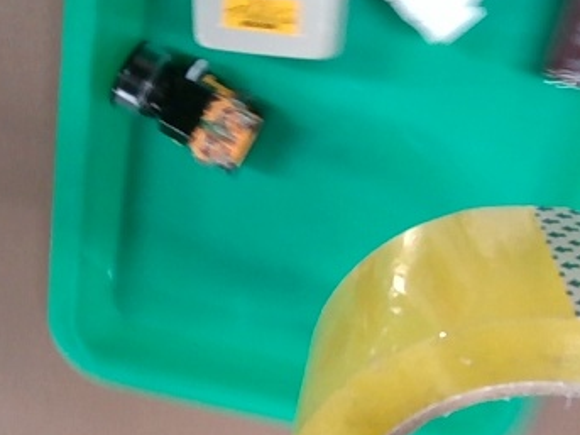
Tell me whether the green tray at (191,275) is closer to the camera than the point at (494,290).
No
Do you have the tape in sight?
Yes
